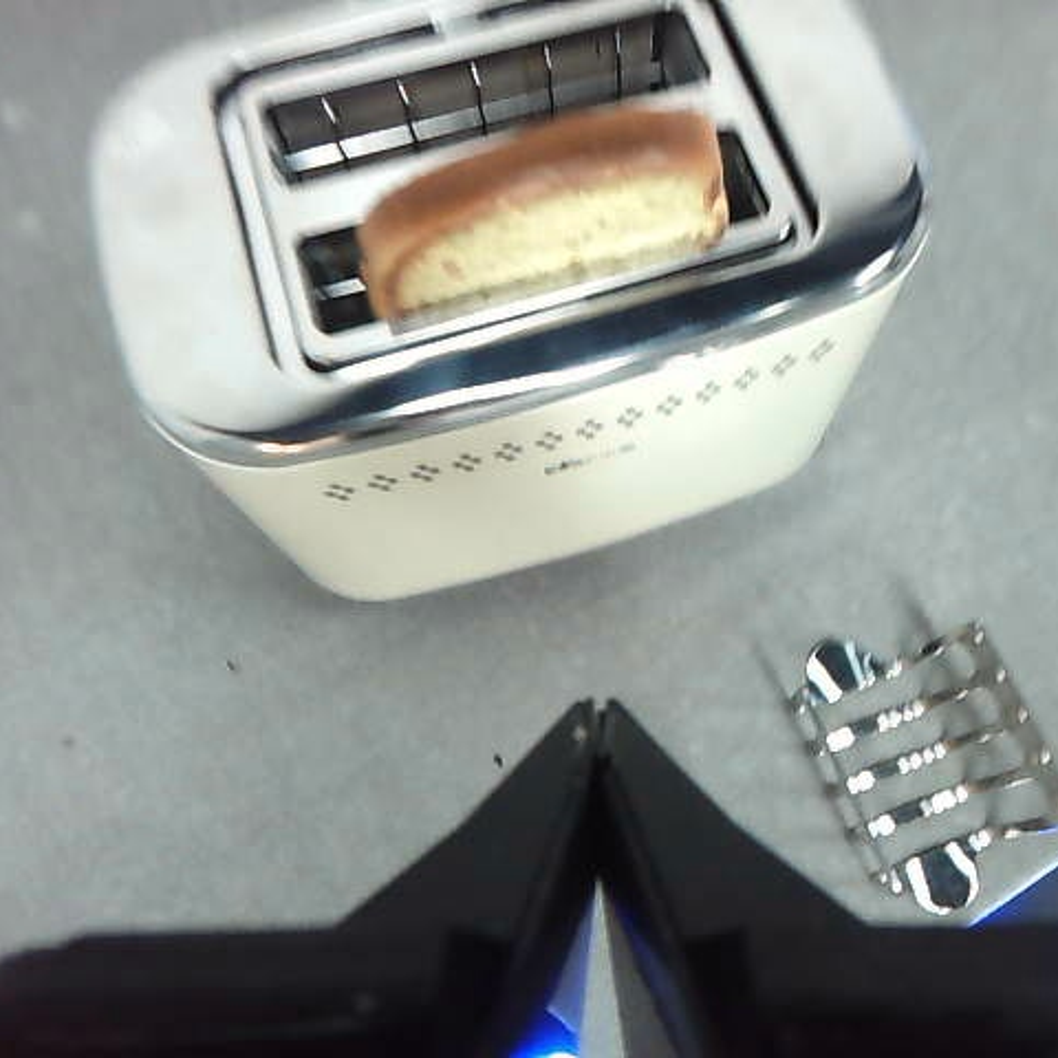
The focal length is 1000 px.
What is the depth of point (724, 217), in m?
0.286
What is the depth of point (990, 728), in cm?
41.8
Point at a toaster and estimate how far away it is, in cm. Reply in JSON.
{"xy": [538, 463], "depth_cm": 32.4}
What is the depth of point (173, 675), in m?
0.437
